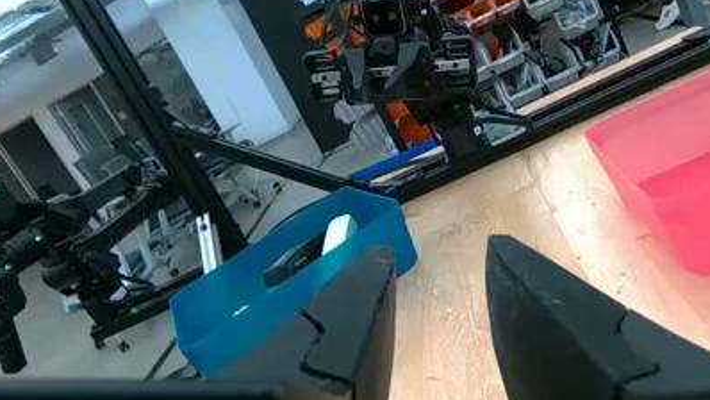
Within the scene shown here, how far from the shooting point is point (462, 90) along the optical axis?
0.616 m

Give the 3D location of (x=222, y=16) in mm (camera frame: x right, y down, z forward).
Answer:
(-1070, -1480, 4636)

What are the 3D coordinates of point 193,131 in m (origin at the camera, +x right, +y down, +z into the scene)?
(-0.218, -0.094, 0.792)

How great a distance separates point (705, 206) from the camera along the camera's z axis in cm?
34.6

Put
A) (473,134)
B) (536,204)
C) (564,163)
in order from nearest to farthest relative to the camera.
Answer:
(536,204), (564,163), (473,134)

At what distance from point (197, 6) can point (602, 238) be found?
468.7 centimetres

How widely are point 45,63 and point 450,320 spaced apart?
476.1 centimetres

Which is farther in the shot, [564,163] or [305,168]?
[305,168]

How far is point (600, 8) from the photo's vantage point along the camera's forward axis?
2146 mm

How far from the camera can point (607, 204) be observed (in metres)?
0.518

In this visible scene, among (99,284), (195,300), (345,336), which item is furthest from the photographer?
(99,284)

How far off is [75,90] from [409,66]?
14.788 feet

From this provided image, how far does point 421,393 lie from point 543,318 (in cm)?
36.6

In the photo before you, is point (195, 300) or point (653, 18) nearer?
point (195, 300)

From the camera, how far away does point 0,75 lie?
4400mm

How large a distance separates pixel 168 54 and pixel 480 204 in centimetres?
450.0

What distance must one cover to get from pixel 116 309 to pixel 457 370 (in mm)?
665

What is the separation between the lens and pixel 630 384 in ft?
0.187

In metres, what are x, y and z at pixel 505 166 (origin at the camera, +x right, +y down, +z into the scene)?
(0.192, -0.042, 0.726)

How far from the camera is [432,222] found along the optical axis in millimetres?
690

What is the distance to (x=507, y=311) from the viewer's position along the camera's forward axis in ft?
0.297

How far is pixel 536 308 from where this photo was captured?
0.079 m

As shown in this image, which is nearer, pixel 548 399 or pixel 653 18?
pixel 548 399
